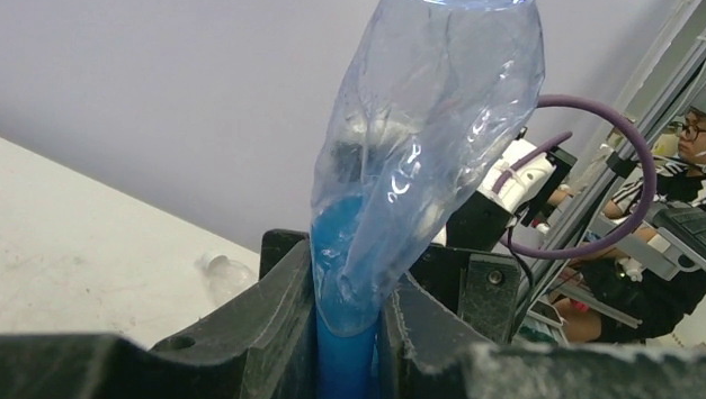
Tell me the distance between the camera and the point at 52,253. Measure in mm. Approx. 625 mm
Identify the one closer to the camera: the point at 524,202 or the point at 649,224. The point at 524,202
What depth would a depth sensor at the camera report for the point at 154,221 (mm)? Approx. 766 mm
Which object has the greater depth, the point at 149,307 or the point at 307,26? The point at 307,26
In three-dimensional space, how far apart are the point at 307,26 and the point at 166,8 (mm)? Approx. 213 mm
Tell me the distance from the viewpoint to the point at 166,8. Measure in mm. Approx. 727 mm
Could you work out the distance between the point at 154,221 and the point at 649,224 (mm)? Approx. 701 mm
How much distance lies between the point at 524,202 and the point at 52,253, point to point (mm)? Approx. 578 mm
